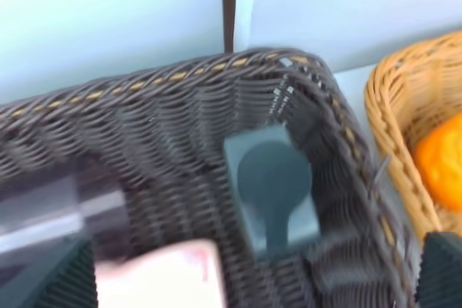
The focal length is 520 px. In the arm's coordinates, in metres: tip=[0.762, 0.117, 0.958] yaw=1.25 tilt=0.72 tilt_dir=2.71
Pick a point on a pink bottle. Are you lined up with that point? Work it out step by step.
Pink bottle: pixel (166, 284)
Going straight down, the gripper lands at: (218, 276)
Gap right in the image: about -0.028 m
Gap up in the image: about -0.004 m
Image right, in the arm's axes = (cos(yaw), sin(yaw)) = (cos(1.25), sin(1.25)) = (0.315, 0.949)
Image up, in the arm's axes = (-sin(yaw), cos(yaw)) = (-0.949, 0.315)
Move = gap right * image right + gap up * image up = -0.028 * (0.315, 0.949) + (-0.004) * (-0.949, 0.315) = (-0.005, -0.028) m
Goal = tip + move = (0.762, 0.117) + (-0.005, -0.028) = (0.757, 0.089) m
Distance to move = sqrt((-0.005)^2 + (-0.028)^2) = 0.028 m
Lined up (within 0.02 m)? 0.028 >= 0.02, so no
